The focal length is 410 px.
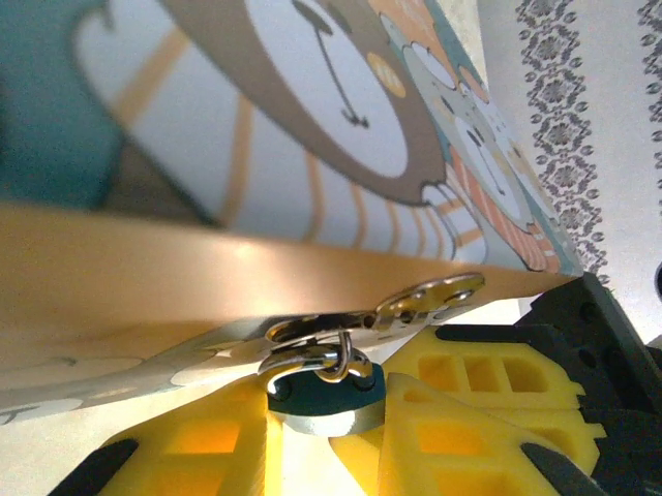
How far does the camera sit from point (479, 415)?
0.073m

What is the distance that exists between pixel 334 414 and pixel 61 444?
0.086 meters

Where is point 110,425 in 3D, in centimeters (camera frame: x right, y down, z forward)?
(-6.5, 5.3, 12.3)

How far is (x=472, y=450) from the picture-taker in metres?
0.067

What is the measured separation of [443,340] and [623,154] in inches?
22.20

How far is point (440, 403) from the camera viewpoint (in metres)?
0.078

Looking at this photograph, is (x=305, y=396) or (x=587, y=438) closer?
(x=305, y=396)

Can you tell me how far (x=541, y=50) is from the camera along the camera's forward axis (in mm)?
563

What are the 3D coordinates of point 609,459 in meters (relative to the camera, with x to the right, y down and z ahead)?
(0.068, 0.050, 0.096)

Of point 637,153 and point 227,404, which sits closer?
point 227,404

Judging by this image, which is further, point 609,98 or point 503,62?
point 503,62

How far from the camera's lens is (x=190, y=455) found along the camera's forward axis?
6.1cm

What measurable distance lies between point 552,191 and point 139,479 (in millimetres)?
643

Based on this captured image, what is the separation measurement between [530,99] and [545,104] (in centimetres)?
2.2

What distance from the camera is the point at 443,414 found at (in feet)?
0.241

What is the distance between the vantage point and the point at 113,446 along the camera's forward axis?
0.063 m

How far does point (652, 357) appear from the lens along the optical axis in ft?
0.414
